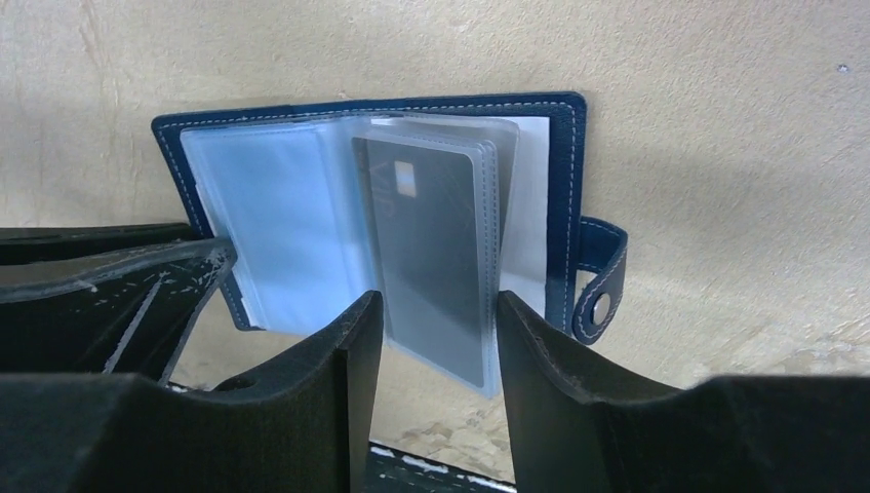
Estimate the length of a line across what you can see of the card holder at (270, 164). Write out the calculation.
True span: about 15.1 cm
Opposite edges: (239, 255), (625, 239)
Span in the image = sqrt((625 - 239)^2 + (255 - 239)^2) = 386 px
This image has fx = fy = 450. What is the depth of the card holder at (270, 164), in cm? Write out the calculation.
Depth = focal length * true span / span in the image = 450 * 15.1 / 386 = 17.6 cm
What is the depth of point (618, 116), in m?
0.143
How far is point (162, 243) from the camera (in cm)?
17.5
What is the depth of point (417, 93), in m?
0.152
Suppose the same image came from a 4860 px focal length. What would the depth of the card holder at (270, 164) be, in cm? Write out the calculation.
Depth = focal length * true span / span in the image = 4860 * 15.1 / 386 = 190.1 cm
